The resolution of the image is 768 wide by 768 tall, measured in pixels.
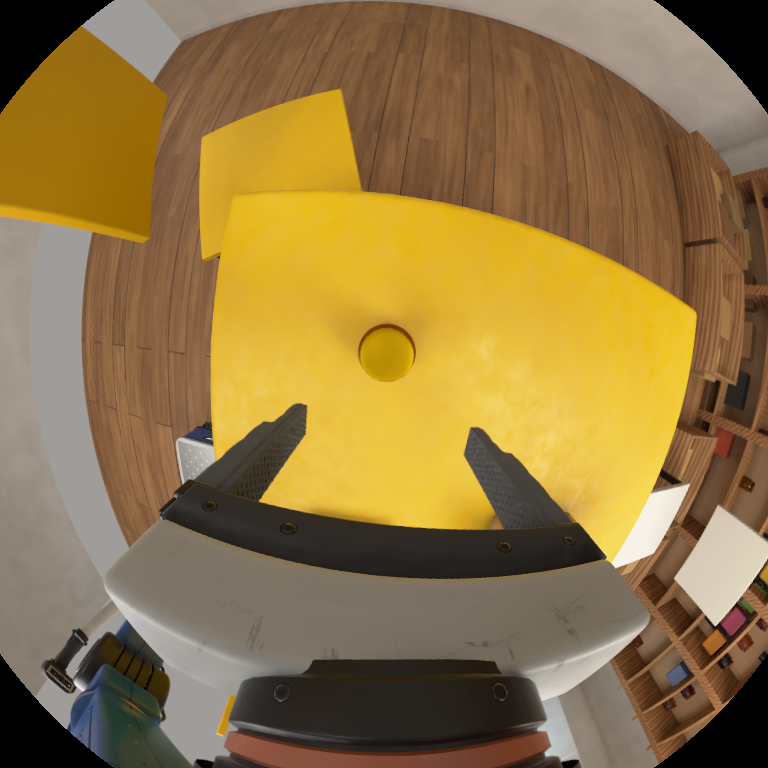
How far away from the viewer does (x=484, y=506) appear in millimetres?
440

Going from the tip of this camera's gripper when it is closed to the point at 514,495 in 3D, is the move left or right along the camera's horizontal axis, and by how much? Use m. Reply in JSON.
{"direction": "right", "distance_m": 0.060}

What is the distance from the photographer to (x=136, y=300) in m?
1.05

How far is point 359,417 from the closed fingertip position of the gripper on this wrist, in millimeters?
206

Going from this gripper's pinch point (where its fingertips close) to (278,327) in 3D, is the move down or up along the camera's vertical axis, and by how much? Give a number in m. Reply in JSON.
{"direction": "up", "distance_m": 0.116}

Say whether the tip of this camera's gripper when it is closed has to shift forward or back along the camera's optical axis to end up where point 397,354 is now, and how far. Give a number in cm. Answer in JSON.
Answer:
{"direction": "forward", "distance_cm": 9.2}

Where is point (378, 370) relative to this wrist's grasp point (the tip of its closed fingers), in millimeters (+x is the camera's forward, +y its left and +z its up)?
(96, 9, 49)

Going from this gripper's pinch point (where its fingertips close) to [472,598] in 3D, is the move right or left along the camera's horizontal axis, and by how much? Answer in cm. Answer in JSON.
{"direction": "right", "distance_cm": 1.6}

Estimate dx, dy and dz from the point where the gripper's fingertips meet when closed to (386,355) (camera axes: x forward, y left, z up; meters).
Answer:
(0.092, 0.000, 0.065)

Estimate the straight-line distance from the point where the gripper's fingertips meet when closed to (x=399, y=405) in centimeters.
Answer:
19.8

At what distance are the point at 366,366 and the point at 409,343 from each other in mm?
52

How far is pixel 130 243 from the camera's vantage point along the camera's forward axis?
0.98 meters

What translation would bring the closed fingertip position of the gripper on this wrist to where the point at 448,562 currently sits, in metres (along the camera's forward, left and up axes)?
(-0.146, -0.013, -0.009)

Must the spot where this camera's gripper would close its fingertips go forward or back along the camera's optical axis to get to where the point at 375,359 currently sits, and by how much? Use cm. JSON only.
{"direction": "forward", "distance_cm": 9.3}

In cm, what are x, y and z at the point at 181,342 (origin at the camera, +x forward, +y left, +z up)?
(110.2, 96.7, 19.8)

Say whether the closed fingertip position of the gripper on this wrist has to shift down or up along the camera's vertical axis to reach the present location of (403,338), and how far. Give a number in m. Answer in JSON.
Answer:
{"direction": "up", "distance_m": 0.083}

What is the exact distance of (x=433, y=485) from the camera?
43.0 cm

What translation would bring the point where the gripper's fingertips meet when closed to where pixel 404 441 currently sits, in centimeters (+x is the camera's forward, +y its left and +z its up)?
(20.9, -2.8, -5.1)

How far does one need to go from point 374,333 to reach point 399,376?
0.05m

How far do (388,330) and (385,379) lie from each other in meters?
0.05
